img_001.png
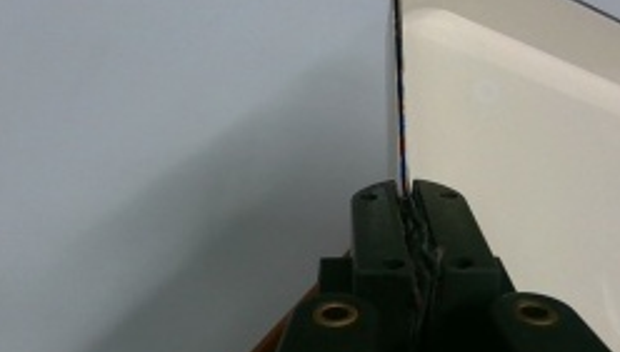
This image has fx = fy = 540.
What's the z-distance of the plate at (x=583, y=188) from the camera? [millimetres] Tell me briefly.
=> 178mm.
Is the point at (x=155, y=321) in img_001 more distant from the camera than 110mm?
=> yes
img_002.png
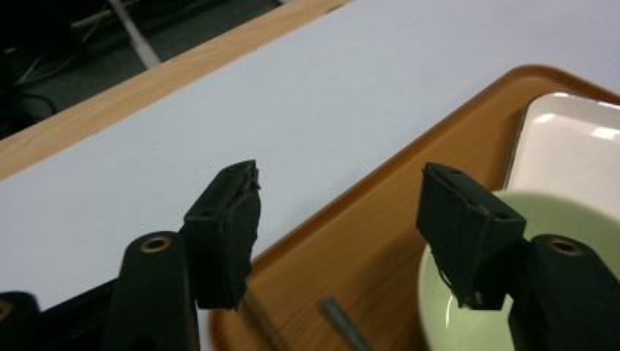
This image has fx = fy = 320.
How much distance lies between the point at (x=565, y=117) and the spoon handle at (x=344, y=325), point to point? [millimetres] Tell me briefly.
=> 260mm
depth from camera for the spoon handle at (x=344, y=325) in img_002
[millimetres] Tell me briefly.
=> Depth: 198mm.
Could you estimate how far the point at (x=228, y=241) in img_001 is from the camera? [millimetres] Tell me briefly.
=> I'd estimate 240mm.
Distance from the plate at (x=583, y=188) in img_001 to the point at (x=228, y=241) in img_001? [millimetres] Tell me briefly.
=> roughly 145mm
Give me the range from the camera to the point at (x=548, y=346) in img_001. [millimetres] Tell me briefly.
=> Approximately 62mm.
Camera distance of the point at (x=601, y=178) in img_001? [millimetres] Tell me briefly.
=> That's 182mm.
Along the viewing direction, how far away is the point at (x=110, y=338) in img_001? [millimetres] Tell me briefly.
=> That's 213mm.
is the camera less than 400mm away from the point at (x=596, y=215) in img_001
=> yes
